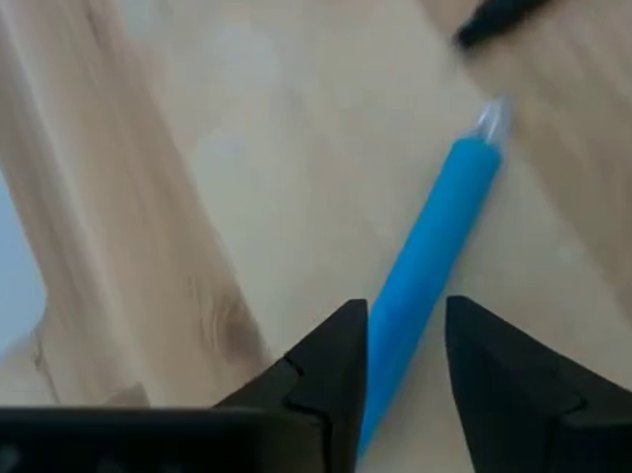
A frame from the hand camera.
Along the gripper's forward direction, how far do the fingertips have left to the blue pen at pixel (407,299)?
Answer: 10 mm
